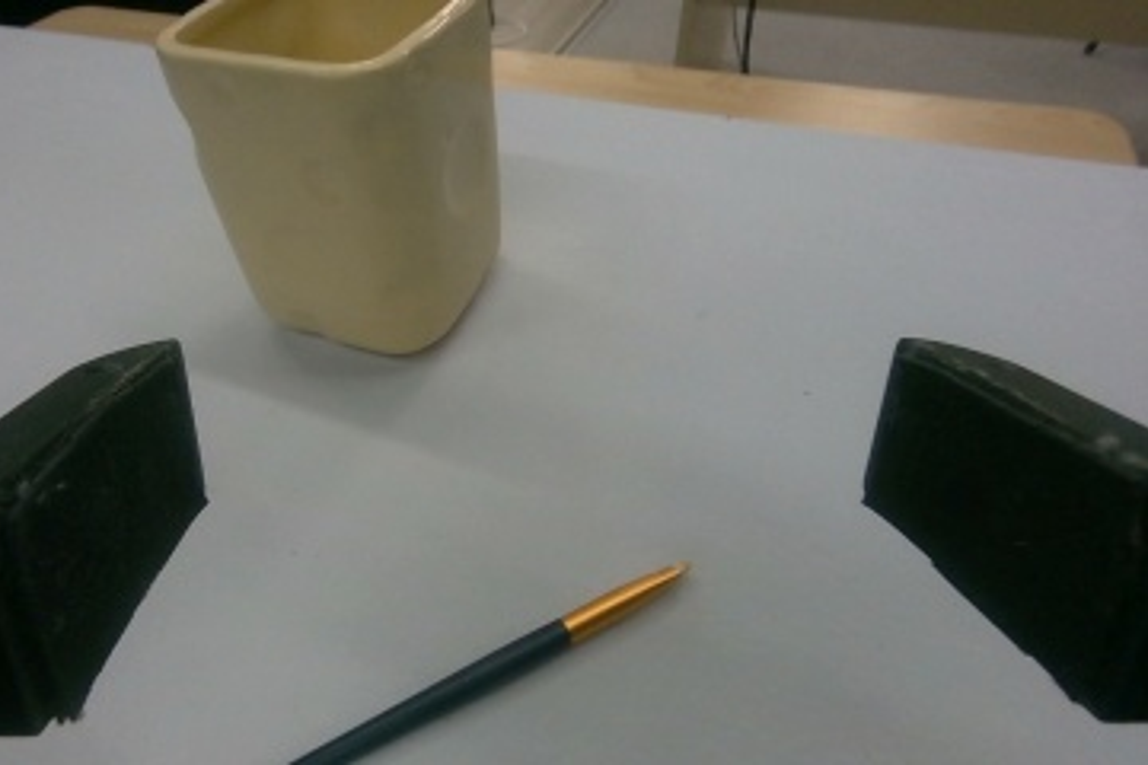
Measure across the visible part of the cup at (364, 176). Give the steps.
Real size ≈ 9.9 cm
Edge pixels: (205, 176), (495, 176)
Size in pixels = 495 - 205 = 290 px
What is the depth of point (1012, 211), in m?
0.296
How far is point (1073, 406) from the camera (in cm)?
7.0
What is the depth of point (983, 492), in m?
0.074
